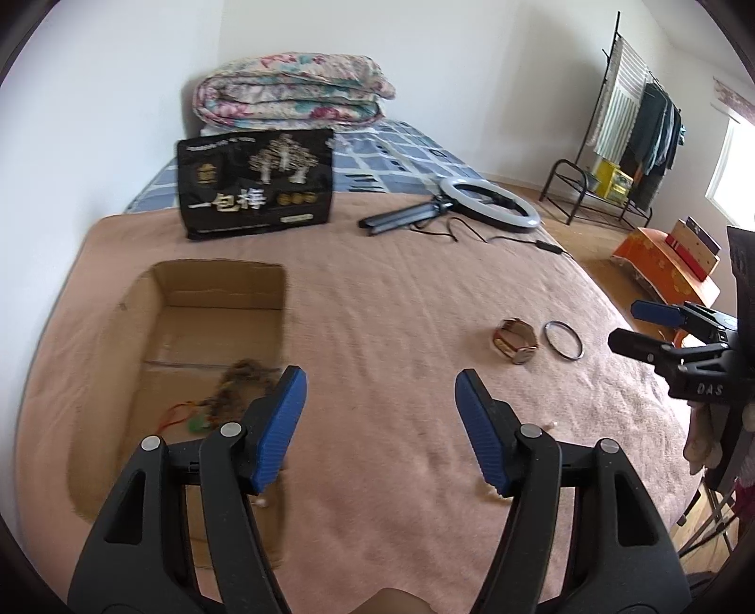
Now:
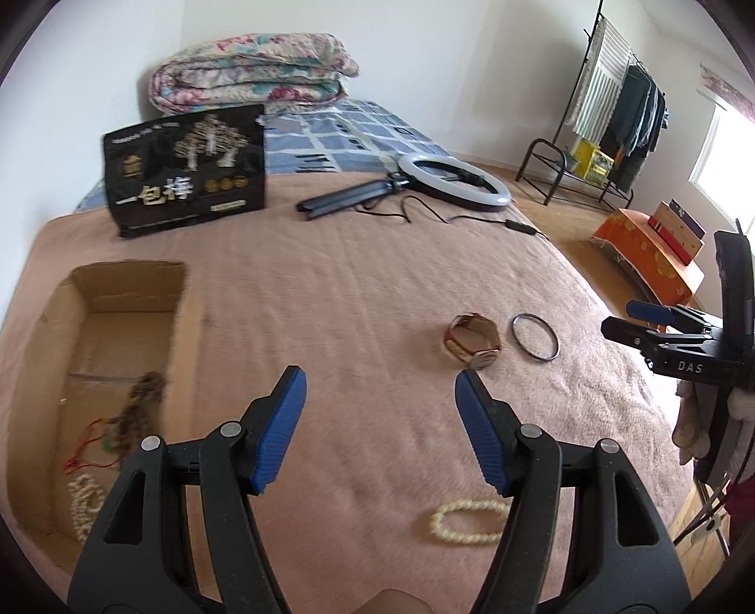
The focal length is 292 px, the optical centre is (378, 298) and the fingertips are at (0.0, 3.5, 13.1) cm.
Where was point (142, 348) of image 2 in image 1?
[230, 339]
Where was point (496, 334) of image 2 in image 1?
[533, 336]
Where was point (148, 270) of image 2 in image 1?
[239, 269]
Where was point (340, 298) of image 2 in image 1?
[407, 303]
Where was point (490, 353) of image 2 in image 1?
[530, 350]
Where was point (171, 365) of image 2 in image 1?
[285, 350]
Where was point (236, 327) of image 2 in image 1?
[320, 324]
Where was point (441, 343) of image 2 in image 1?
[490, 342]
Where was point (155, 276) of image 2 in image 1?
[245, 276]
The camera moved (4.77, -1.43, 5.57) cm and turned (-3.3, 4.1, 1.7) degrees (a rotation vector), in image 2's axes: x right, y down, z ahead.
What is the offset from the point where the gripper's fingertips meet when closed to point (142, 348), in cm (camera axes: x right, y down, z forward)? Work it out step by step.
Match in image 1: (230, 339)
Lens distortion: too large to triangulate
Depth ≈ 19.5 cm
Right of the camera ≈ -21.3 cm
Down from the camera ≈ 4.6 cm
From the fingertips = (right, down, depth) - fingertips = (-21.3, 4.6, 19.5) - (0.0, 3.5, 13.1) = (-21.3, 1.1, 6.4) cm
If I closed now, would that point be between the fingertips? no
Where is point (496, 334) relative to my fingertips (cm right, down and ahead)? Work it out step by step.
Match in image 1: (533, 336)
Lens distortion: too large to triangulate
Depth ≈ 27.7 cm
Right of the camera ≈ 11.9 cm
Down from the camera ≈ 3.7 cm
From the fingertips = (right, down, depth) - fingertips = (11.9, 3.7, 27.7) - (0.0, 3.5, 13.1) = (11.9, 0.2, 14.6) cm
If I closed now, would that point be between the fingertips? no
